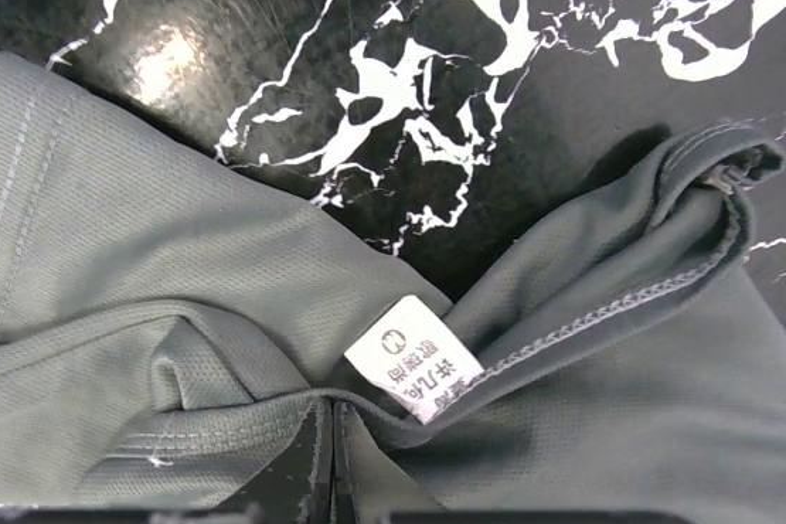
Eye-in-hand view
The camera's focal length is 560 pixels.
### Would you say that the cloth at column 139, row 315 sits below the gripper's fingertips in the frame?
No.

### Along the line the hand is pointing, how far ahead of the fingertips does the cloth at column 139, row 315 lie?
Still 0.018 meters.

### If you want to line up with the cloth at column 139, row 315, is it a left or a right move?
Left, that's it.

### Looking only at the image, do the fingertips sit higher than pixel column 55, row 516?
Yes.

